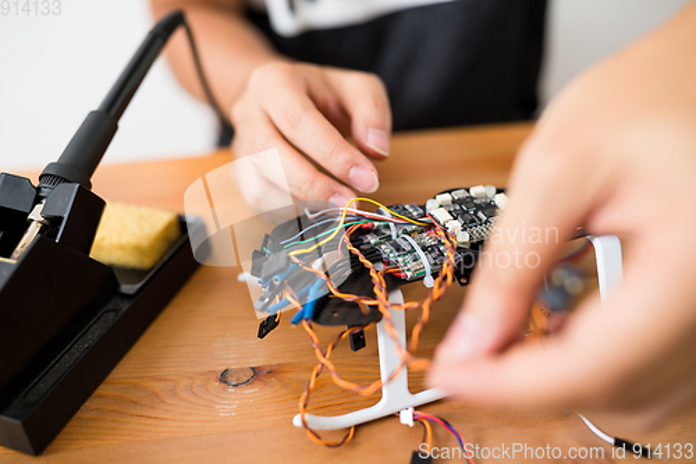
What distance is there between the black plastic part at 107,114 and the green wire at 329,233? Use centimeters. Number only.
13.4
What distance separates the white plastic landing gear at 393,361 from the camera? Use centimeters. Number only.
22.5
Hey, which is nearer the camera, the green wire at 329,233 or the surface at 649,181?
surface at 649,181
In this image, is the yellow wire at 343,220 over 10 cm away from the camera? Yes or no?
yes
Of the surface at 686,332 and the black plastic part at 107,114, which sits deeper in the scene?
black plastic part at 107,114
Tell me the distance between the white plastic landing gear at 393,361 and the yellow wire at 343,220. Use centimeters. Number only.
6.5
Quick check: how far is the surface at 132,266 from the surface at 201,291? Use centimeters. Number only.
3.9
